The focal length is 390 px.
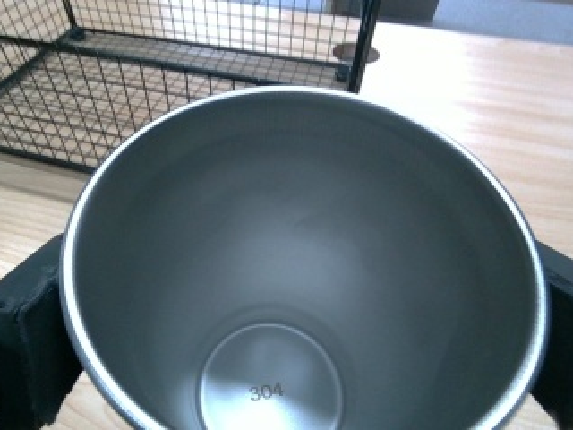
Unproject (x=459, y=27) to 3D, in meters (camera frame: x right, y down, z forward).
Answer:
(0.844, -0.920, 1.984)

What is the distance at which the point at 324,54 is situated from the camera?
425mm

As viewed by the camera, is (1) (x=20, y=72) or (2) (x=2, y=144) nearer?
(2) (x=2, y=144)

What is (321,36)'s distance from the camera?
45.8 centimetres

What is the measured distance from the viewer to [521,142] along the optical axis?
1.133 ft

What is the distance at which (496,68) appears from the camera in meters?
0.425

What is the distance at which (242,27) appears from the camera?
46.3 cm

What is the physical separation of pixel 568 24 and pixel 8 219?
8.441 ft

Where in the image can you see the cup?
[303, 269]

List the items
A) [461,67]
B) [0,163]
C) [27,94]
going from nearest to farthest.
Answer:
[0,163]
[27,94]
[461,67]

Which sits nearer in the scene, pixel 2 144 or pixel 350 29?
pixel 2 144

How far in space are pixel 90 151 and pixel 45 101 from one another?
0.095 m

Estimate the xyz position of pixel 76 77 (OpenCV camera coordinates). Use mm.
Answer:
(-212, -138, 373)

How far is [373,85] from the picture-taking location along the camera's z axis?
0.391m

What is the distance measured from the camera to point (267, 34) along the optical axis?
1.504 ft

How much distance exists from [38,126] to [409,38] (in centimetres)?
40.2

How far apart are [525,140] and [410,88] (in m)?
0.110

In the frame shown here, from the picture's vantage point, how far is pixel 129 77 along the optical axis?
37.9cm
